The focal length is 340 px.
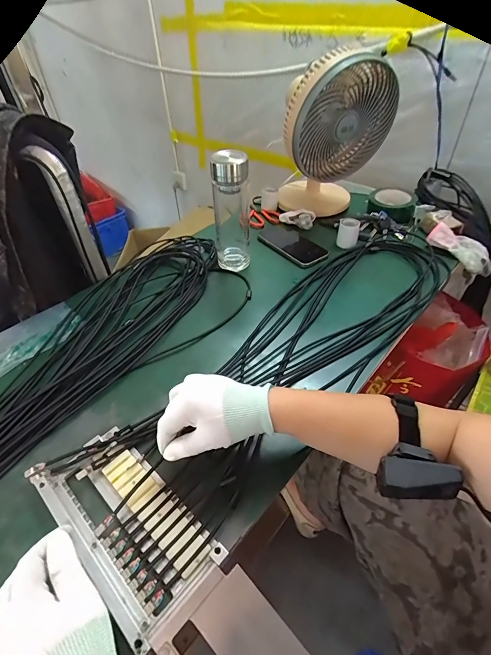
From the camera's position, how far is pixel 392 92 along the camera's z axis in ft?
2.130

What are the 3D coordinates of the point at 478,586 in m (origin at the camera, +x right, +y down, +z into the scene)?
(0.230, 0.256, 0.334)

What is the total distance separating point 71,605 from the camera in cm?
26.1

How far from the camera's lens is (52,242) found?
0.606m

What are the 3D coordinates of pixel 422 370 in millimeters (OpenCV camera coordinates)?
(348, 85, 664)

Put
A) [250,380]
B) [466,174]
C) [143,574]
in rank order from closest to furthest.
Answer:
[143,574] < [250,380] < [466,174]

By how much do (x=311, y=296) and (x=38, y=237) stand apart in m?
0.475

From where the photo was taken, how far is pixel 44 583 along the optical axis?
27.2 cm

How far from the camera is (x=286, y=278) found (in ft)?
2.140

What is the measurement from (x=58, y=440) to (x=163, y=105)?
5.273 feet

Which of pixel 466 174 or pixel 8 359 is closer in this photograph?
pixel 8 359

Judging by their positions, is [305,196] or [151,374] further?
[305,196]

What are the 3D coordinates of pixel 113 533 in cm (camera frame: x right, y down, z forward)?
(-13.0, 20.3, 33.3)

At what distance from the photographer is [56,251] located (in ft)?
2.004

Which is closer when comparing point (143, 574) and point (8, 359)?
point (143, 574)

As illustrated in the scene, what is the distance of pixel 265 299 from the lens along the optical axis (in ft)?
2.013

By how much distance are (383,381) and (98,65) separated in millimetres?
1957

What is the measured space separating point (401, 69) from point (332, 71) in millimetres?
286

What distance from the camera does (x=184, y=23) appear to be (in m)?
1.286

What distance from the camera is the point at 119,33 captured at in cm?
148.0

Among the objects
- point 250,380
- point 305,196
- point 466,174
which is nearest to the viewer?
point 250,380

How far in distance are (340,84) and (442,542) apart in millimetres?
776

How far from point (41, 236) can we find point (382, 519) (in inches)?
25.60
